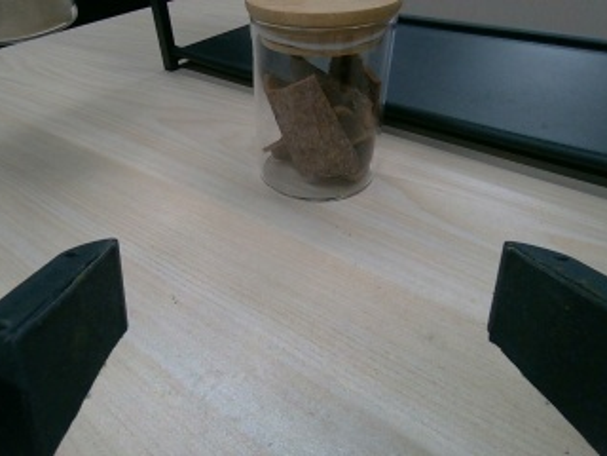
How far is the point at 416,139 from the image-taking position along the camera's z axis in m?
0.262

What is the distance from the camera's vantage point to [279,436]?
122mm

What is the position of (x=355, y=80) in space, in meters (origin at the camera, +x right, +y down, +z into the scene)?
(0.022, -0.063, 0.179)

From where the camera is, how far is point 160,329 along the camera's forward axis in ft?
0.489

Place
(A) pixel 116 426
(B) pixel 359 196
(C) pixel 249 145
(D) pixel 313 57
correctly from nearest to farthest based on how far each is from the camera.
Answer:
(A) pixel 116 426 < (D) pixel 313 57 < (B) pixel 359 196 < (C) pixel 249 145

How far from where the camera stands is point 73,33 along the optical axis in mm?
452

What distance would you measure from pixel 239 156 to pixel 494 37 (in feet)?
0.911

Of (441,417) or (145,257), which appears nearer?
(441,417)

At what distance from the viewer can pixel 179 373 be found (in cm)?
13.6

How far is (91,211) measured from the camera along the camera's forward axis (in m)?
0.202

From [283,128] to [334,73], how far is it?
0.112 feet

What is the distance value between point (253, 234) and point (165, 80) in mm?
216

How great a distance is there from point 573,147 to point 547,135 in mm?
26

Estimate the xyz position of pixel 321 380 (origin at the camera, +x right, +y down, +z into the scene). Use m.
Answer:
(0.006, 0.050, 0.137)

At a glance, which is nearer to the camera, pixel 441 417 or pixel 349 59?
pixel 441 417

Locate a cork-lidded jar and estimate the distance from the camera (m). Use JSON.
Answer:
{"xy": [321, 94], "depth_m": 0.179}

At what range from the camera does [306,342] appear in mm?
147

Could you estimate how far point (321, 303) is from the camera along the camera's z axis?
0.161m
